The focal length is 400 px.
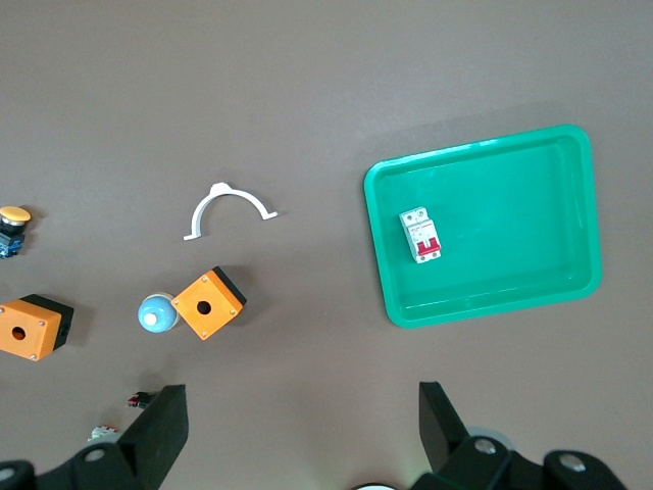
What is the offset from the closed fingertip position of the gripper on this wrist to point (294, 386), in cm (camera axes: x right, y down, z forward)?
(-4.8, 17.9, 51.0)

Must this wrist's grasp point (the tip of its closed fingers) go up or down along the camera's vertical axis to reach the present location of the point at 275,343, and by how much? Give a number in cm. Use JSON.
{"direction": "down", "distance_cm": 10.2}

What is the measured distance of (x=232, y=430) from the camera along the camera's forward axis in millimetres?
693

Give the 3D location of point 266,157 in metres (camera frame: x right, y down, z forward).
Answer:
(-0.096, -0.137, 0.609)

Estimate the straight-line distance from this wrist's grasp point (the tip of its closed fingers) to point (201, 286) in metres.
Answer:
0.455

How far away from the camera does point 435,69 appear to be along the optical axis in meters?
0.578

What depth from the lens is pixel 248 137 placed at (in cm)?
60.5

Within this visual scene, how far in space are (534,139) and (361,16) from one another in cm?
30.6

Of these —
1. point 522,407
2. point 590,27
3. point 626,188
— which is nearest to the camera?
point 590,27

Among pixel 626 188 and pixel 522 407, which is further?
pixel 522 407

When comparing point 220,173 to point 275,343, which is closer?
point 220,173

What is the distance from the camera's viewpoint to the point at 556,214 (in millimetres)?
604

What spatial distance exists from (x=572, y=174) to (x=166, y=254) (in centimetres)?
64.3

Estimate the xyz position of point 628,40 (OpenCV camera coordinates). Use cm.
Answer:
(42.8, -29.5, 56.1)

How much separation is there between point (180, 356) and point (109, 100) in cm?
42.8

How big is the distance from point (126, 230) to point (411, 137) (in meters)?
0.477

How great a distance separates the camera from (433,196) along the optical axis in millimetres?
608

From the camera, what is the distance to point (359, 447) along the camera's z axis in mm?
689

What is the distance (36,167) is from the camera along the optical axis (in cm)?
62.6

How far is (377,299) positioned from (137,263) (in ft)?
1.304

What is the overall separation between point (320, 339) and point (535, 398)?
37.6cm

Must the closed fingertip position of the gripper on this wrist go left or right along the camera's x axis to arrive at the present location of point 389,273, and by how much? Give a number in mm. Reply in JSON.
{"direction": "right", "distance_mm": 103}

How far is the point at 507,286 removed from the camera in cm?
62.6

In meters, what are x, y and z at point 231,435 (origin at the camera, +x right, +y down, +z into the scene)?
(-0.173, 0.334, 0.695)

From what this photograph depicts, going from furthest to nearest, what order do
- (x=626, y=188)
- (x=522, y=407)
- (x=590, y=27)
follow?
(x=522, y=407)
(x=626, y=188)
(x=590, y=27)

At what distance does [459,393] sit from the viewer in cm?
66.4
